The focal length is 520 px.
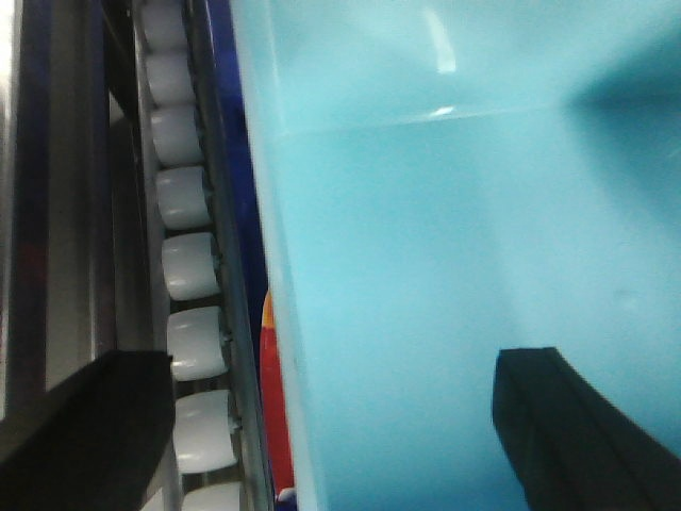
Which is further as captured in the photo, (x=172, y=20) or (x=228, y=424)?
(x=172, y=20)

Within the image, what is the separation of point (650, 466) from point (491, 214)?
18.2 centimetres

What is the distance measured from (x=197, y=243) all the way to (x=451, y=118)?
0.460ft

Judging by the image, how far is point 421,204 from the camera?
24.7cm

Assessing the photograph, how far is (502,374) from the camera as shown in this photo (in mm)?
105

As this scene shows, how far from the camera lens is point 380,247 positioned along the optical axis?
0.793 ft

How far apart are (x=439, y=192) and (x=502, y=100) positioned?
58 mm

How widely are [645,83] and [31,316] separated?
1.045ft

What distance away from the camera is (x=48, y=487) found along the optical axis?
0.247ft

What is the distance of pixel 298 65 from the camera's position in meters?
0.242

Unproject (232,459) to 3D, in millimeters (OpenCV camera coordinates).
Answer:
(-42, 100, 231)

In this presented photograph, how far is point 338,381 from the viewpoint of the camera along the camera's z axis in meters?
0.236

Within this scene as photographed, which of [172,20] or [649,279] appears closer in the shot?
[649,279]

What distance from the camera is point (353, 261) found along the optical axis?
24.4 centimetres

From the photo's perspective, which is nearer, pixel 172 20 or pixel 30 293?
pixel 30 293

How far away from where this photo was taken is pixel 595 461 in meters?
0.078

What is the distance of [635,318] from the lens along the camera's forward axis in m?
0.241

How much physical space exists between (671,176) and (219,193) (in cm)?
22.7

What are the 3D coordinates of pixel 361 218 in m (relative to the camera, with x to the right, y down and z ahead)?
(0.015, -0.006, 0.248)

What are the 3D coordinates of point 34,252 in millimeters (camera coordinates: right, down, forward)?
(-142, 10, 256)

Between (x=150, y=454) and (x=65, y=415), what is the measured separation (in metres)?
0.027
